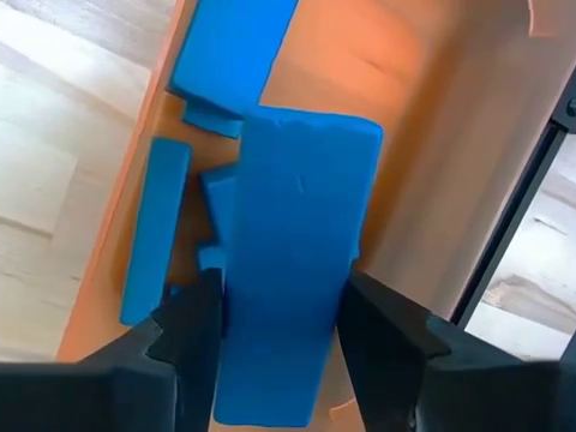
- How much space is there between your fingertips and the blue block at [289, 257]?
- 2.2 cm
